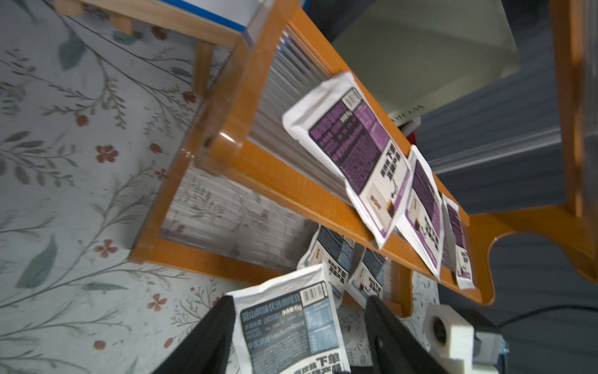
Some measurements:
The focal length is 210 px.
Operator: need distance pixel (344,74) to pixel (170,227)
Give it in cm. Roughly is fine. Digits only.
Robot: 21
Operator: What's the as-the-crow-flies distance from pixel (326,279) to pixel (348,148)? Give it in cm. Roughly is fine. Digits only.
Robot: 11
Operator: What is the direct line distance between pixel (217,253) and pixel (135,113)? Give it in cm. Roughly is fine. Digits only.
Robot: 16
Operator: What's the camera depth reading for pixel (269,339)? Give it in cm. Roughly is fine. Digits only.
Robot: 17
Operator: Of pixel (348,148) and pixel (135,113), which one is farther from the camera?
Robot: pixel (135,113)
Operator: Tell me how far into the scene pixel (344,74) sits, measured from the camera. Give it in cm. Roughly is fine. Digits only.
Robot: 17
Operator: Give the depth of pixel (217,253) relative to the camera. Give it in cm. Roughly is fine. Digits only.
Robot: 24
